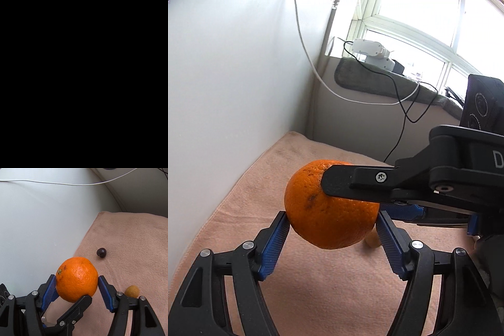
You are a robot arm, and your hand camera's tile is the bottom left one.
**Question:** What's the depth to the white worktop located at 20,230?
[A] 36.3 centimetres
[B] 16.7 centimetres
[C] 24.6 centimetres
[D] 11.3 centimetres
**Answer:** [B]

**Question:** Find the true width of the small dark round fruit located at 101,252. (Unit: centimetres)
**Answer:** 2.3 centimetres

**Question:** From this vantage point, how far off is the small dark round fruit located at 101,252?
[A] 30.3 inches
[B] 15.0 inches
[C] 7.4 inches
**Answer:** [C]

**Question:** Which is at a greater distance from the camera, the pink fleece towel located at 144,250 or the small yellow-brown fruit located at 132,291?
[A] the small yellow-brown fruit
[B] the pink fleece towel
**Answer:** [B]

